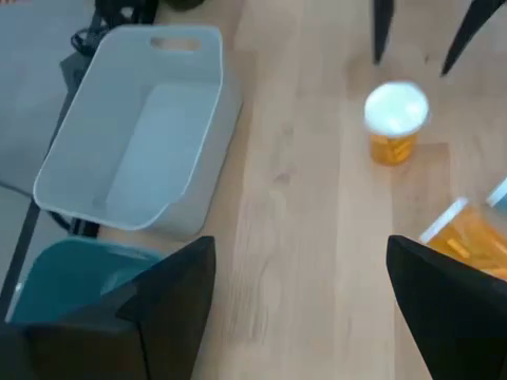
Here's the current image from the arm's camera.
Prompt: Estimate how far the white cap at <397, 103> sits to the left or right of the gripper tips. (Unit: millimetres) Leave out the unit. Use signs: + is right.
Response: 83

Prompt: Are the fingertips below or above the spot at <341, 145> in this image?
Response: below

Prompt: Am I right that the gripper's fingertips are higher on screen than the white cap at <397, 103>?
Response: no

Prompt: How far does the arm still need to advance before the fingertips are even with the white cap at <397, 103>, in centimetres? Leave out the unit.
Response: 16.5

